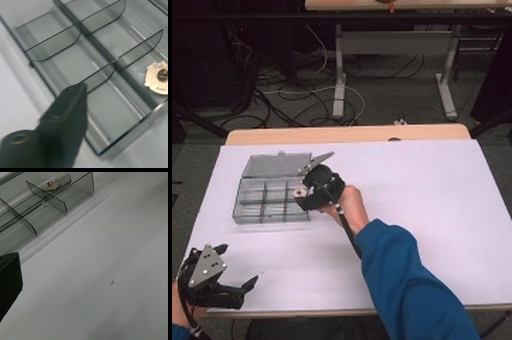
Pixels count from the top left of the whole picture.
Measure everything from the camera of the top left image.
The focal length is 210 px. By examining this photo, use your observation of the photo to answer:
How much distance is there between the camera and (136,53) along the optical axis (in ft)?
0.635

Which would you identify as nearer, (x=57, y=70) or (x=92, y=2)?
(x=57, y=70)

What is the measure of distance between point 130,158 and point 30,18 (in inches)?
7.40

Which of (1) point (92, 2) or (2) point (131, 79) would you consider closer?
(2) point (131, 79)

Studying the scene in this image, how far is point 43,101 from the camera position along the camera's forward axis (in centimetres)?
20.3

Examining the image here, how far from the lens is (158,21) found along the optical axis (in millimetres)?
222

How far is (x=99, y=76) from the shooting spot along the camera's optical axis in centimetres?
18.7

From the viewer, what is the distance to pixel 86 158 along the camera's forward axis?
172 millimetres

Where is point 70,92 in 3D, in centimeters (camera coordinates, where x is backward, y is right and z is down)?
(-9.2, -0.5, 0.4)

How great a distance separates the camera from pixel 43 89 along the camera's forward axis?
20.9 centimetres

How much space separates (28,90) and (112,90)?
0.080 m

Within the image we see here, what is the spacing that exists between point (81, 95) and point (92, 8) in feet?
0.606

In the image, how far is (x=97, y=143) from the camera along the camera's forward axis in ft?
0.575

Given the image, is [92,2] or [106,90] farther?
[92,2]

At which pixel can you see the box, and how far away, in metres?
[66, 61], 0.219 metres

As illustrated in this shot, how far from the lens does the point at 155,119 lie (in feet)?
0.576

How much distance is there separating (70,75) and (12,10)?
0.304ft

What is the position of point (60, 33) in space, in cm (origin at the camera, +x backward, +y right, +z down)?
(-20.6, -2.1, -4.8)
